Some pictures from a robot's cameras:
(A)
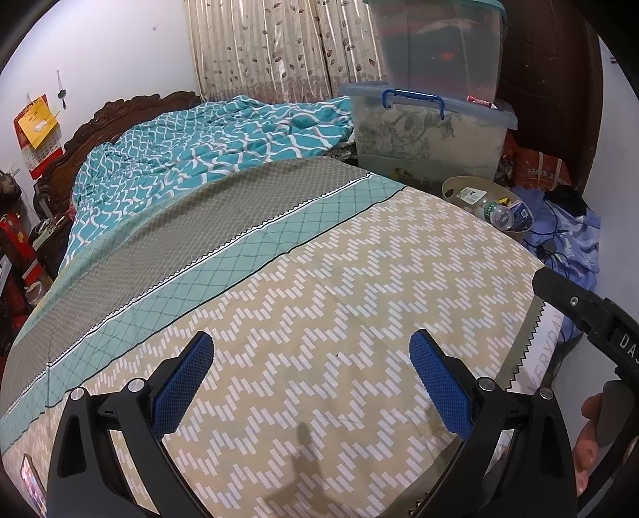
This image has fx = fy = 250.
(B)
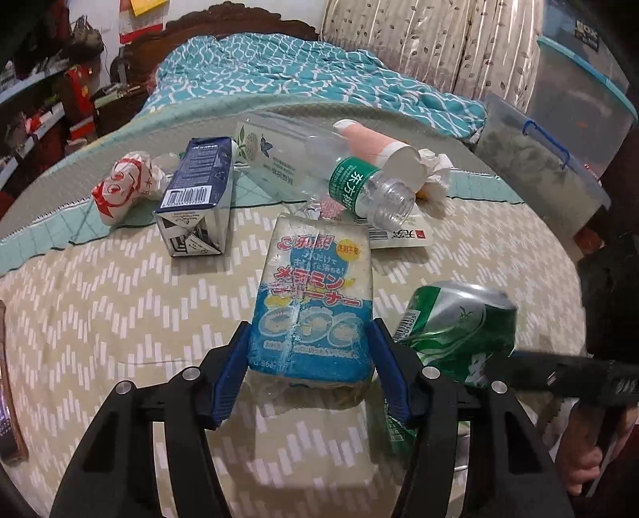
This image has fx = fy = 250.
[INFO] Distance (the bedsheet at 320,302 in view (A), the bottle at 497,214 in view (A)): 33.8 cm
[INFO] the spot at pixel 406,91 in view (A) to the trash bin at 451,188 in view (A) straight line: 24.1 cm
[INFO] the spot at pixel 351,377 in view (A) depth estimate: 18.3 cm
